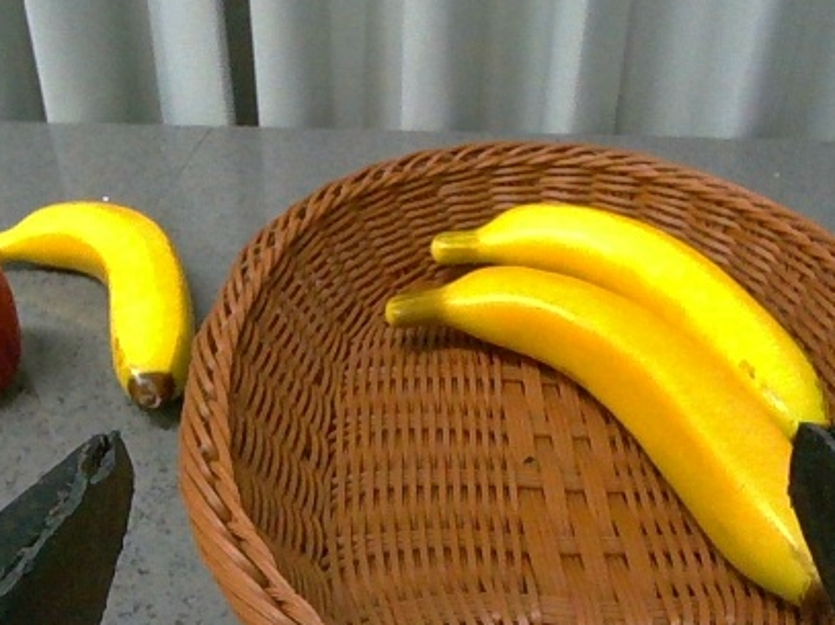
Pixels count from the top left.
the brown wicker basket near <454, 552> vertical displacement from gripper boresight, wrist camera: down 5.8 in
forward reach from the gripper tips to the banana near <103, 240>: 11.2 in
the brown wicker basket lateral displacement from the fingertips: right 0.8 in
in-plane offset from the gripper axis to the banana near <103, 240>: left 5.6 in; down 4.9 in
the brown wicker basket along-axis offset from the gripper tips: 4.4 in
